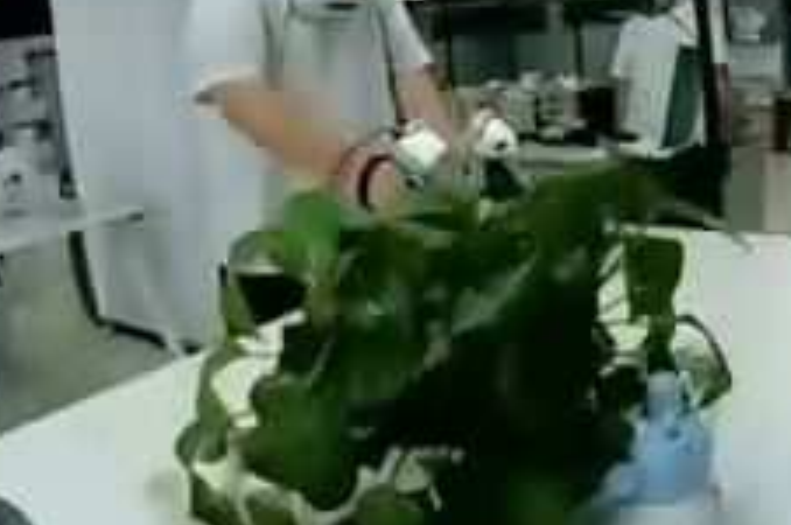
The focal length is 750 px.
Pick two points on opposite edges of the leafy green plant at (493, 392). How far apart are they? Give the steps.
True span ≈ 38.4 cm
Endpoints: (191, 423), (727, 369)
Span in pixels = sqrt((727 - 191)^2 + (423 - 369)^2) = 539 px
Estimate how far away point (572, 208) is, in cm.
44.3
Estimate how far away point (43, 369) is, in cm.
309.4
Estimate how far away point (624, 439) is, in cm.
42.5
